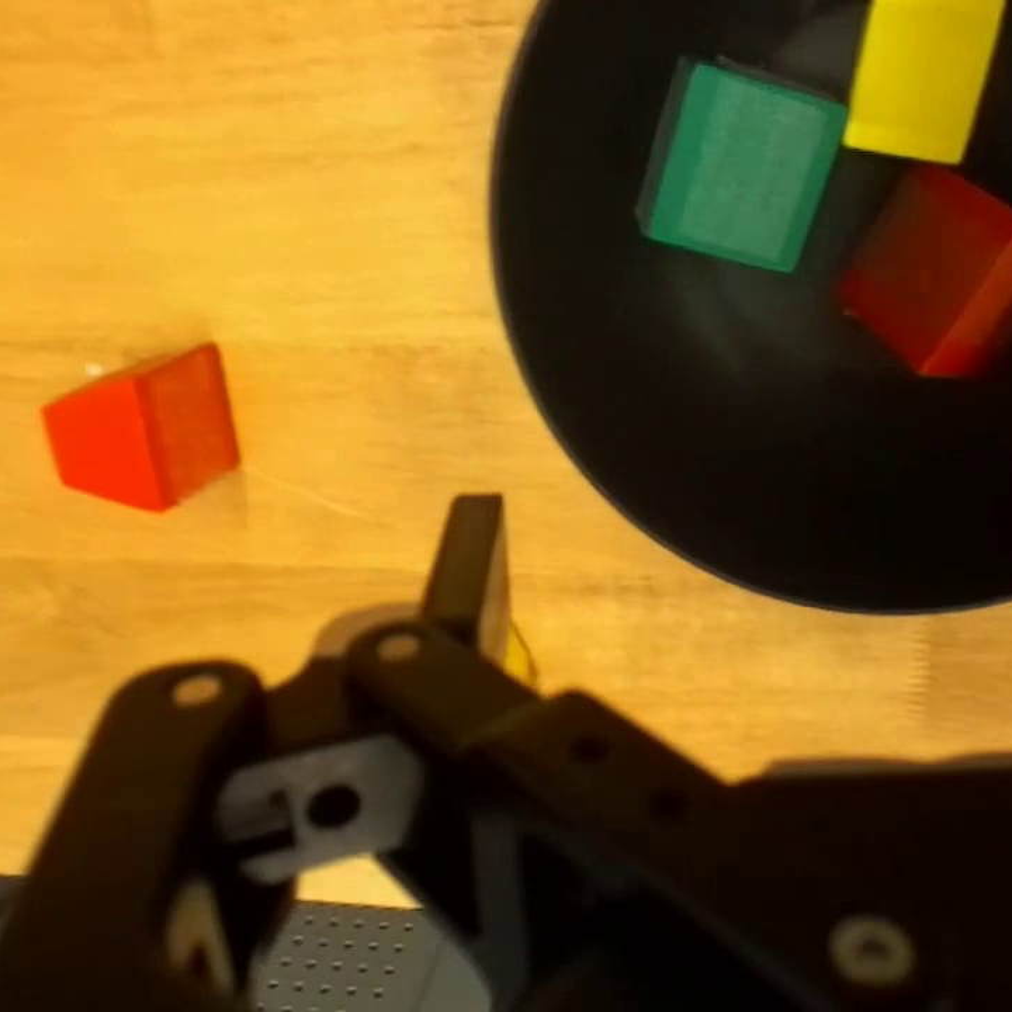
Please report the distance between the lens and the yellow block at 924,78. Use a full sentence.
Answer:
The estimated depth of the yellow block at 924,78 from the camera is 22.9 centimeters.
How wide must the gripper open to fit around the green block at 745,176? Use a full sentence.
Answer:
The real width of the green block at 745,176 is roughly 4.1 centimeters.
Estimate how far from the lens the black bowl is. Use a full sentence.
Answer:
The depth of the black bowl is 25.3 centimeters.
